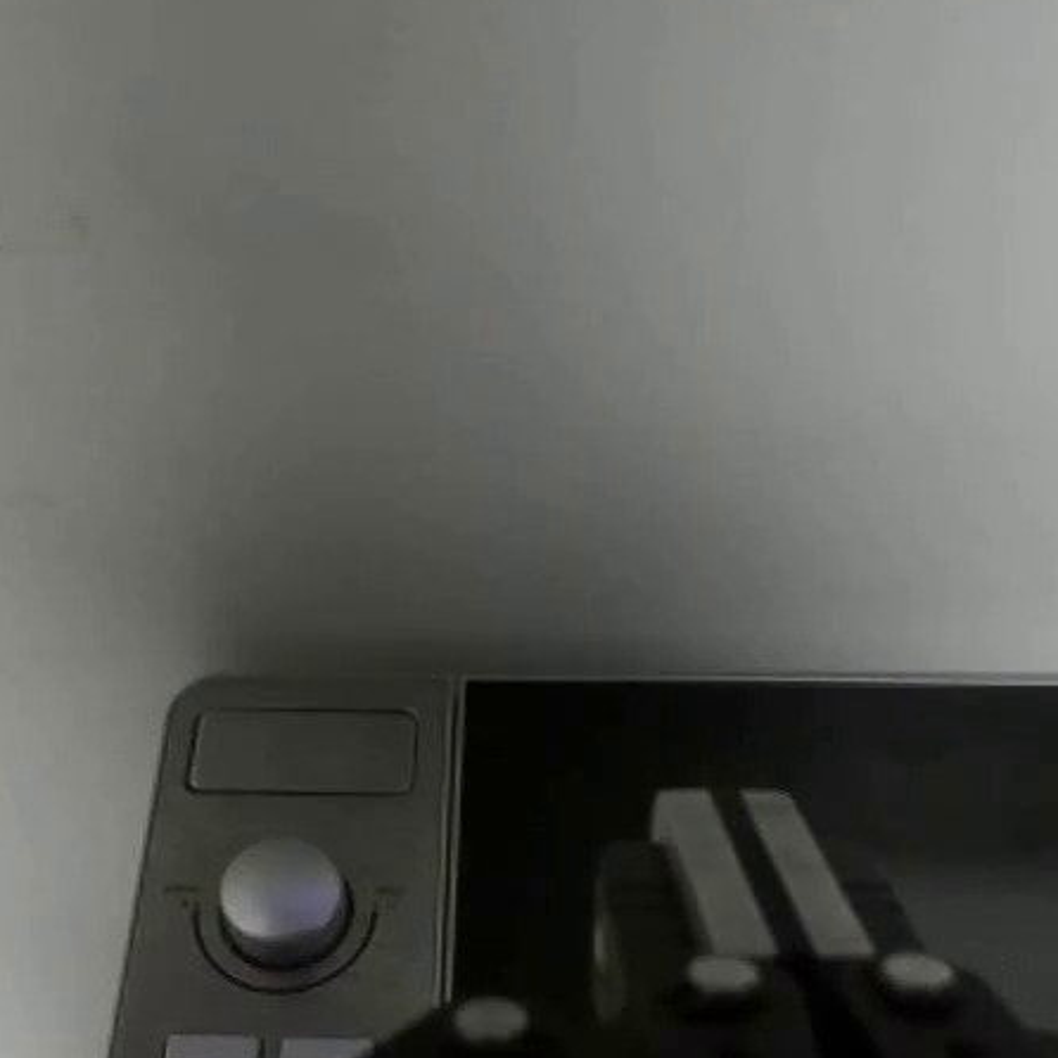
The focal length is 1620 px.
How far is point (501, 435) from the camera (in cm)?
38.1
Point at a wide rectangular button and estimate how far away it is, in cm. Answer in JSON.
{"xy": [205, 1054], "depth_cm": 37.5}
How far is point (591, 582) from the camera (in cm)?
42.0
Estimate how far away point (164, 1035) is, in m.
0.38
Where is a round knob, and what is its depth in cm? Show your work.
Location: (278, 881)
Endpoints: (219, 902), (347, 902)
Apparent size = 347 − 219 = 128 px
Actual size ≈ 3.1 cm
Distance = focal length × actual size / apparent size = 1620 × 3.1 / 128 = 39.2 cm
